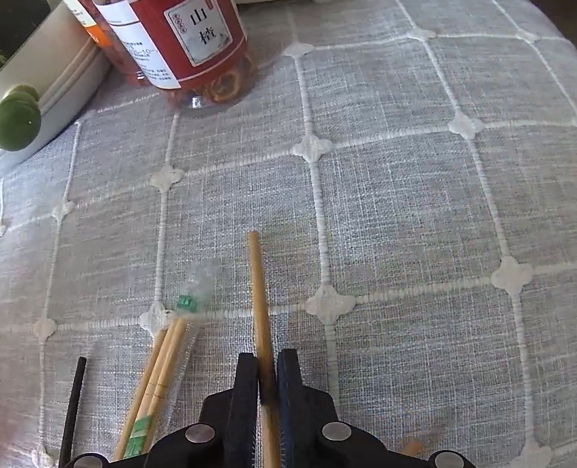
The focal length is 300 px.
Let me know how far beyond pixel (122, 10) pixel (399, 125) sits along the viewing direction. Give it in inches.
1.5
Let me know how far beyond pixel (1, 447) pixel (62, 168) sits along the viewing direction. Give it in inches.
2.7
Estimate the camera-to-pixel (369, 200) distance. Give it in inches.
5.4
